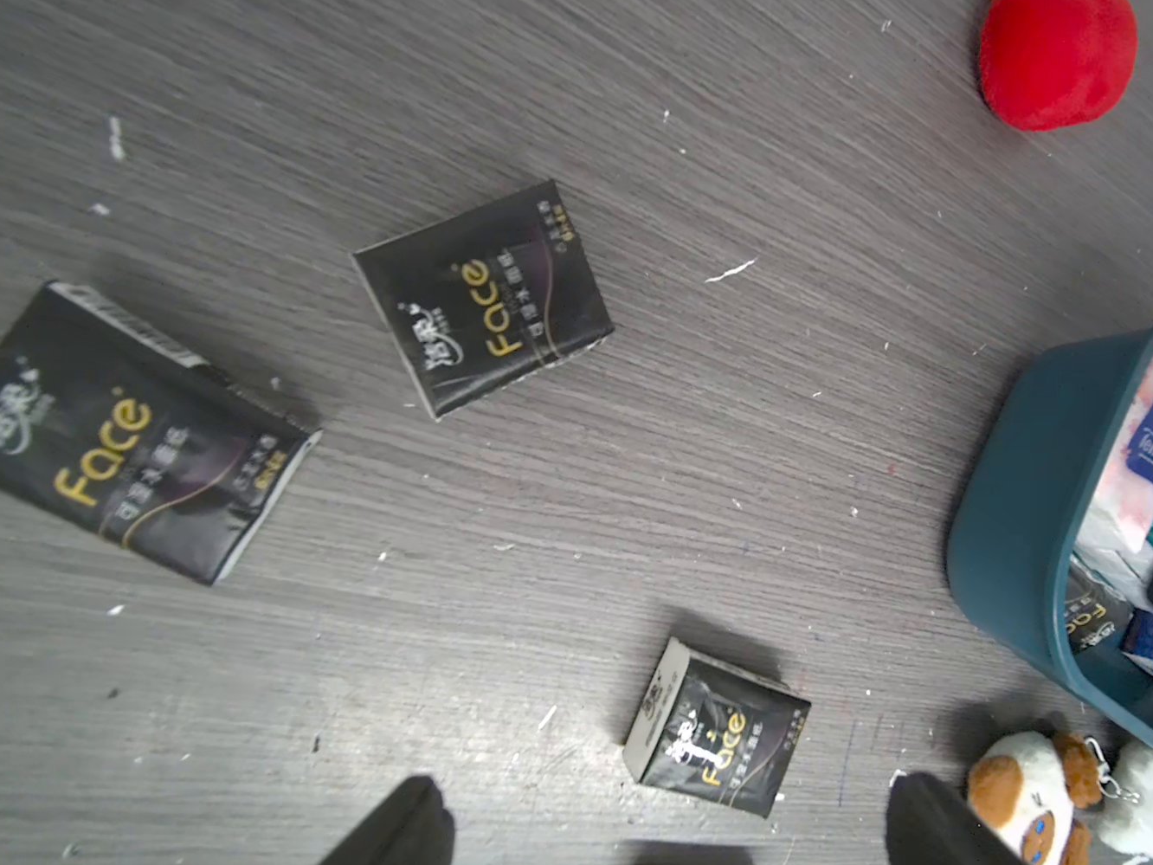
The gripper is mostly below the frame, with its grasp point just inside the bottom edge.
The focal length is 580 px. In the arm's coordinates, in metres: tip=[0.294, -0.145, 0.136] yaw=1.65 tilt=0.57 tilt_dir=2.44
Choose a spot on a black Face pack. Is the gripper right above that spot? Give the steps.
Black Face pack: at (97, 420)
Where the gripper would land: (515, 613)
Error right in the picture ≈ -0.102 m
Error up in the picture ≈ 0.061 m
Picture right, in the arm's axes = (cos(yaw), sin(yaw)) = (cos(1.65), sin(1.65)) = (-0.079, 0.997)
Picture up, in the arm's axes = (-sin(yaw), cos(yaw)) = (-0.997, -0.079)
Move = error right * picture right + error up * picture up = -0.102 * (-0.079, 0.997) + 0.061 * (-0.997, -0.079) = (-0.053, -0.107) m
Target = tip + move = (0.294, -0.145) + (-0.053, -0.107) = (0.241, -0.252) m
Distance to move = sqrt((-0.053)^2 + (-0.107)^2) = 0.119 m
Lined up (within 0.02 m)? 0.119 >= 0.02, so no
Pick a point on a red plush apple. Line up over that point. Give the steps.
Red plush apple: at (1060, 30)
Where the gripper would land: (515, 613)
Error right in the picture ≈ 0.217 m
Error up in the picture ≈ 0.212 m
Picture right, in the arm's axes = (cos(yaw), sin(yaw)) = (cos(1.65), sin(1.65)) = (-0.079, 0.997)
Picture up, in the arm's axes = (-sin(yaw), cos(yaw)) = (-0.997, -0.079)
Move = error right * picture right + error up * picture up = 0.217 * (-0.079, 0.997) + 0.212 * (-0.997, -0.079) = (-0.229, 0.200) m
Target = tip + move = (0.294, -0.145) + (-0.229, 0.200) = (0.065, 0.055) m
Distance to move = sqrt((-0.229)^2 + 0.200^2) = 0.304 m
Lined up to begin with (within 0.02 m)? 0.304 >= 0.02, so no
